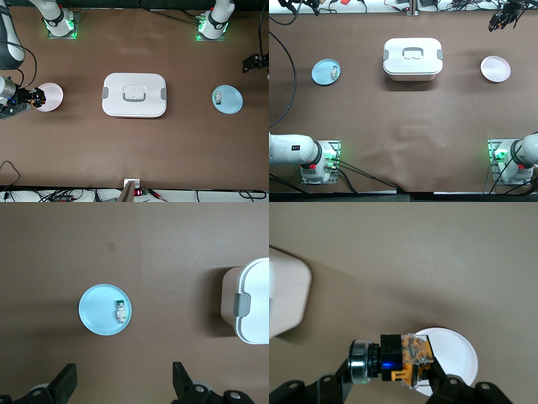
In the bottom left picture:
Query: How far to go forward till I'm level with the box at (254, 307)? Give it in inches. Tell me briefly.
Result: Roughly 10.8 inches ahead of the tips.
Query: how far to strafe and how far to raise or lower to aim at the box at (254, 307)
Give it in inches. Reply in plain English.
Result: 13.0 inches right and 1.2 inches up in the end effector's frame.
